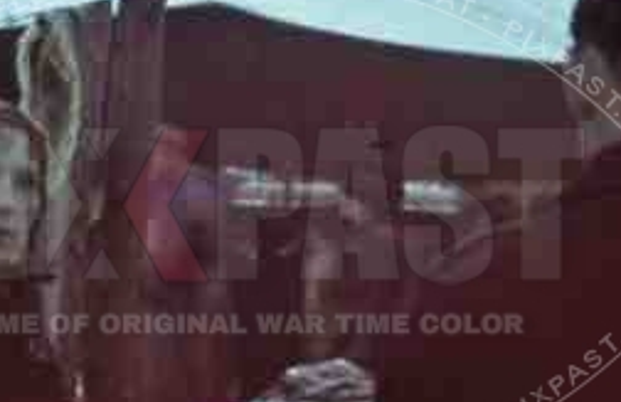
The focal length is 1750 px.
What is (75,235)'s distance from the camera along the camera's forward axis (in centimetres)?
250

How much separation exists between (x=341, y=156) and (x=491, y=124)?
302mm

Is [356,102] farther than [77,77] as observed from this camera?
Yes

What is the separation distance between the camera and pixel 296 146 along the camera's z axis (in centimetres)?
319

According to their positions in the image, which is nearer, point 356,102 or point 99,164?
point 99,164

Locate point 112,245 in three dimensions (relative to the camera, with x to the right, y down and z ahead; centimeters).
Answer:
(-29, 6, 255)

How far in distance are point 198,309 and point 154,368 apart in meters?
0.12

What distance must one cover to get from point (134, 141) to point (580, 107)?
2.77 feet

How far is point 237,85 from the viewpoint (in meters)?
3.11

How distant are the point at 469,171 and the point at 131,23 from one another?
56 centimetres

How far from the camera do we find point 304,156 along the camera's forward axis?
10.4ft

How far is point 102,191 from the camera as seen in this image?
255 cm

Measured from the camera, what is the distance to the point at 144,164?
103 inches

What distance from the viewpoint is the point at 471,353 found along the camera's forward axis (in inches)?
65.3

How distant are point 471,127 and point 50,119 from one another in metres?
0.69

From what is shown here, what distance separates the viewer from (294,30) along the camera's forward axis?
292 cm

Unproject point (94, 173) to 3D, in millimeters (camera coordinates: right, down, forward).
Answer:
(-313, -40, 2534)

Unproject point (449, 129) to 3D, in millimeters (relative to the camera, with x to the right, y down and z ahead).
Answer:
(233, -120, 2964)

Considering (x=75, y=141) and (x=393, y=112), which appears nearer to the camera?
(x=75, y=141)

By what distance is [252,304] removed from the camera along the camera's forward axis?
2812 millimetres

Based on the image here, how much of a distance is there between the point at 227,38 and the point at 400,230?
0.53m
